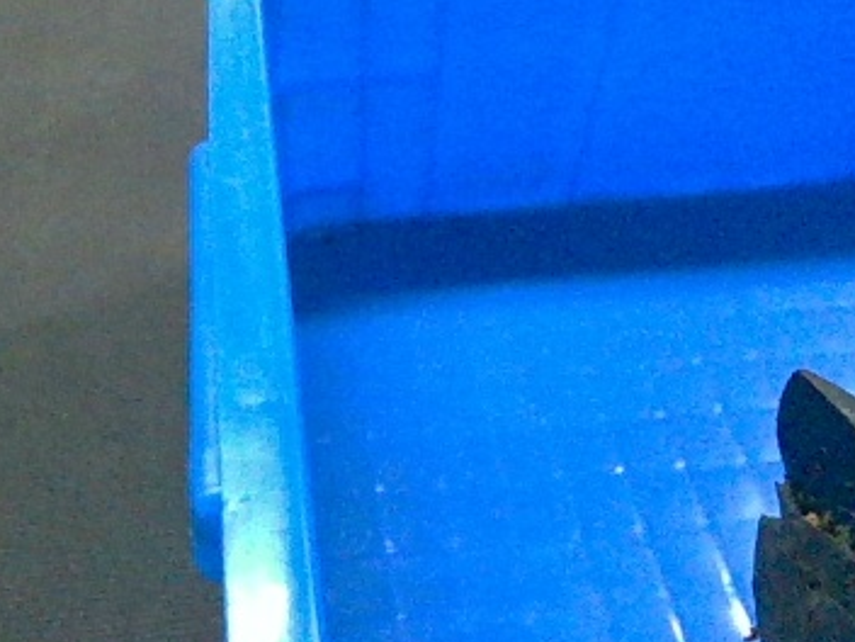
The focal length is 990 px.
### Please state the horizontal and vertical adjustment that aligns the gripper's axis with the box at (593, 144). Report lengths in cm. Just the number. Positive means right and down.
(+12.1, +12.4)

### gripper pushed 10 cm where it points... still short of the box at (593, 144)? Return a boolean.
true

